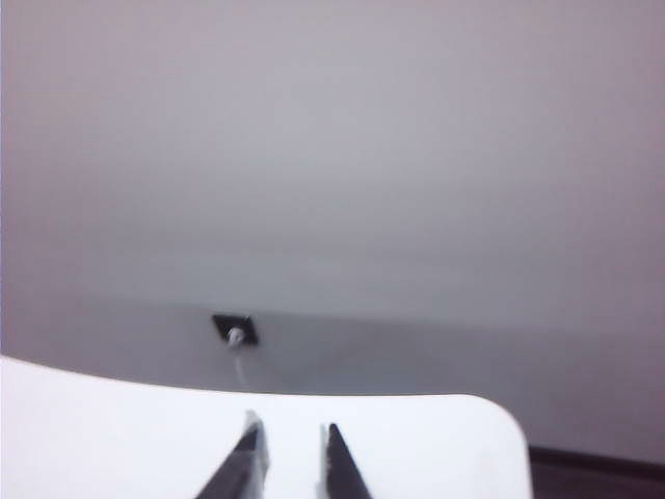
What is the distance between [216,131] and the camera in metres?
0.709

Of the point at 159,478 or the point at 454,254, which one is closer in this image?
the point at 159,478

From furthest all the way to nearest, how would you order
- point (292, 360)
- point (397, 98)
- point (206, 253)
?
1. point (292, 360)
2. point (206, 253)
3. point (397, 98)

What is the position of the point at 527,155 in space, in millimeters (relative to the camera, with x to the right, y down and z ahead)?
(249, -122, 625)

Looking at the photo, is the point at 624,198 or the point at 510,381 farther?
the point at 510,381

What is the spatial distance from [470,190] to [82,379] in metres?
0.552

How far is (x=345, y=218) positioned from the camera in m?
0.757

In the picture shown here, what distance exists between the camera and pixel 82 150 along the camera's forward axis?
791mm

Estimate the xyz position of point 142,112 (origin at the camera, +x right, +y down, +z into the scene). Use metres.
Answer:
(-0.296, -0.204, 0.718)

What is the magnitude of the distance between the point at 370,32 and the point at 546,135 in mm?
256

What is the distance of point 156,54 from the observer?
653 mm

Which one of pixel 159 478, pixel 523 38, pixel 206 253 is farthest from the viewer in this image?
pixel 206 253

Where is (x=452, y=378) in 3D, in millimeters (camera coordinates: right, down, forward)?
(225, 258, 934)

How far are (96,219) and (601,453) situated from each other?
111.1 centimetres

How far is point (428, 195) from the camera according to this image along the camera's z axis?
696 mm

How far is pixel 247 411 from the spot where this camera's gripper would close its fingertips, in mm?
419

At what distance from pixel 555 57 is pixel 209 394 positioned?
542 millimetres

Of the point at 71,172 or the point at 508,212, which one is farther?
the point at 71,172

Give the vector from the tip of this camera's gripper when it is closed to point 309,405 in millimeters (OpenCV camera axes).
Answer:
(-21, 123, 384)

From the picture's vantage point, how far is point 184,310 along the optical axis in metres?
1.007

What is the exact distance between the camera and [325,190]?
732 mm

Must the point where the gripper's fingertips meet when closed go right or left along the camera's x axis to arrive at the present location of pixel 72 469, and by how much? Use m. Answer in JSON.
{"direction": "left", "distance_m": 0.250}

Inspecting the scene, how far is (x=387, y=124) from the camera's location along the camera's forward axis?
0.643 metres

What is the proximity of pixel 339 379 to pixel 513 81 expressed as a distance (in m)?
0.700

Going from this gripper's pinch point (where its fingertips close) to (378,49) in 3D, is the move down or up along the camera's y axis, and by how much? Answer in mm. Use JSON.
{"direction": "up", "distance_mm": 282}

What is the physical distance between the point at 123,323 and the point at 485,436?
0.915 metres

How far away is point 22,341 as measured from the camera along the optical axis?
1.263m
